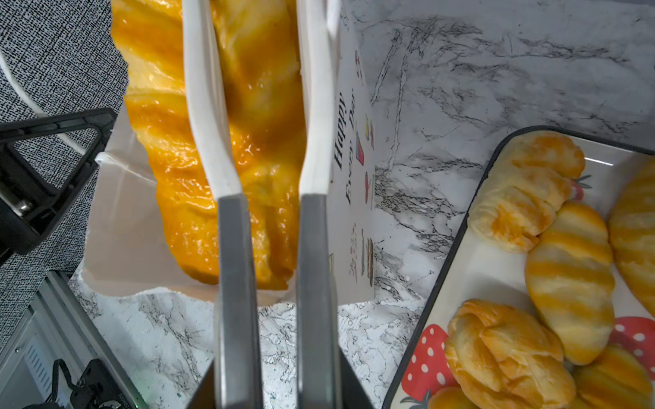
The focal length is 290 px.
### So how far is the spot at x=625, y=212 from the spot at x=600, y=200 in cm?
3.2

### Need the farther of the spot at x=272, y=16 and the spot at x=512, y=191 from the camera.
spot at x=512, y=191

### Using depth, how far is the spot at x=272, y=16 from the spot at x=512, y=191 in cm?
27.9

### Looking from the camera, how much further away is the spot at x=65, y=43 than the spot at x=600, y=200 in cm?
6.1

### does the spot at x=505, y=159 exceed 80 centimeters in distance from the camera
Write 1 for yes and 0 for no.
0

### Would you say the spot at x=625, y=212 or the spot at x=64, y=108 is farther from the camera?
spot at x=64, y=108

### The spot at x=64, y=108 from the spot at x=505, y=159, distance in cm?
63.3

